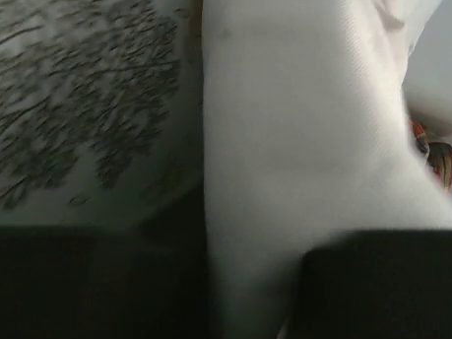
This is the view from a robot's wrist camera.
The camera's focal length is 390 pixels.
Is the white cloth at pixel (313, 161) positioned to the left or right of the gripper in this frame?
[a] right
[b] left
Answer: a
